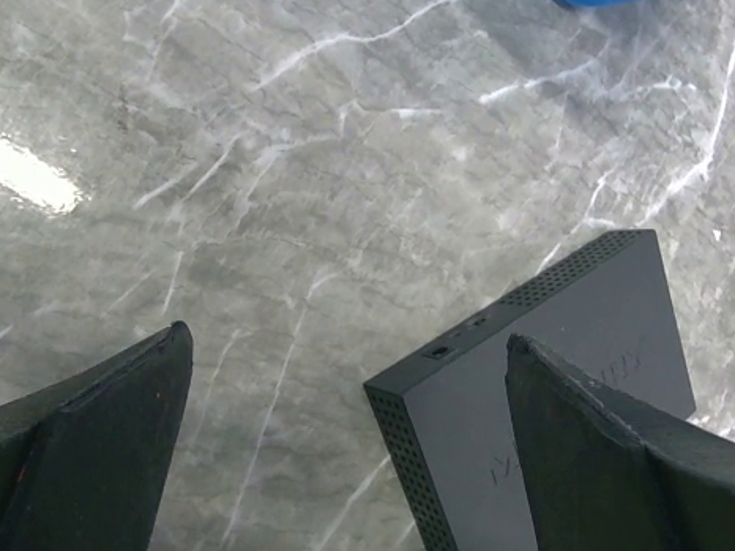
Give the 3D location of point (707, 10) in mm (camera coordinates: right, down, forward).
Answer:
(199, -156, 356)

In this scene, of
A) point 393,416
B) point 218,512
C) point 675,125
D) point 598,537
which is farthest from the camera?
point 675,125

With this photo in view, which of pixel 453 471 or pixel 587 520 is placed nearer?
pixel 587 520

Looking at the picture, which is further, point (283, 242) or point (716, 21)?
point (716, 21)

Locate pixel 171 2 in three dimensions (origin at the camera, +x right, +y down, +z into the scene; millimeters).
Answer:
(-62, -86, 193)

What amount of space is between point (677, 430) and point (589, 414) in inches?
0.48

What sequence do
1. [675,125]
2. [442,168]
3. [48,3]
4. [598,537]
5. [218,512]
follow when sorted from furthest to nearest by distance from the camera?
[675,125], [442,168], [218,512], [48,3], [598,537]

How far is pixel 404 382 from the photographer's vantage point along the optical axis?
222 mm

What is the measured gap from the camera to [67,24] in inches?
7.00

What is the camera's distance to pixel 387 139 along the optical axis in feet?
0.780

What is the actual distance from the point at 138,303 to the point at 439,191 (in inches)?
4.91

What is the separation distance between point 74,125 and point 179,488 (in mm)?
116

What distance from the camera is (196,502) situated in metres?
0.201

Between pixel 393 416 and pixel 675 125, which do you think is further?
pixel 675 125

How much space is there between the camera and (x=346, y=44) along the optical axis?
0.746ft

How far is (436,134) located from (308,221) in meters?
0.069

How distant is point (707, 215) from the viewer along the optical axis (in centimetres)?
35.8

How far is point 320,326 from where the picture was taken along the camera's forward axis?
0.224 meters

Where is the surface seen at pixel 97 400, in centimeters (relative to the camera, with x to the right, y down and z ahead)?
(-4.4, 2.0, 10.0)

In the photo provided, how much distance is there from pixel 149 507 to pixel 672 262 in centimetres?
30.9

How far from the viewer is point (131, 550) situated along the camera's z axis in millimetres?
115

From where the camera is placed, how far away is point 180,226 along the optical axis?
196mm

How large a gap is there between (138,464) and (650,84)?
0.318 m
